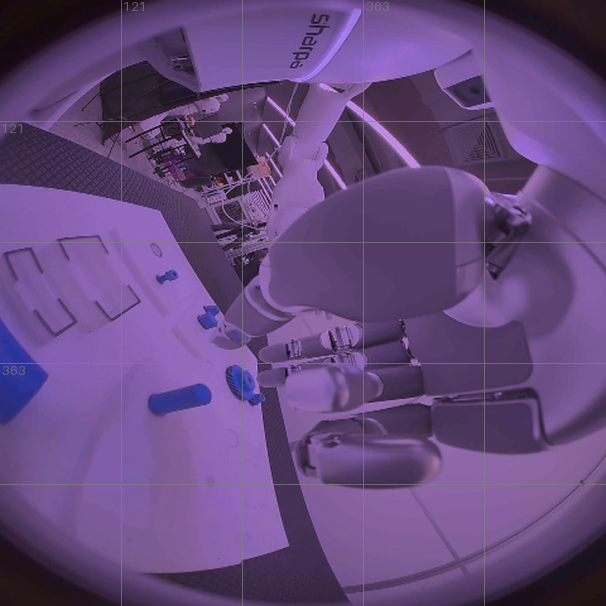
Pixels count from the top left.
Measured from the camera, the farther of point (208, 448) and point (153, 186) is point (153, 186).
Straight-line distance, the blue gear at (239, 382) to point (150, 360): 144 millimetres.
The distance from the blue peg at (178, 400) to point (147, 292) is 127 millimetres.
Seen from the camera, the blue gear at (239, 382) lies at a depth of 254 millimetres.
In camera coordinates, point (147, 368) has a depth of 123 millimetres.
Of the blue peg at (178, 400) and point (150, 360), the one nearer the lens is the blue peg at (178, 400).
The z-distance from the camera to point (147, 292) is 162 millimetres.
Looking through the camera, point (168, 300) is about 196 millimetres away.
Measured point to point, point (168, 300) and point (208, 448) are 180 millimetres apart.
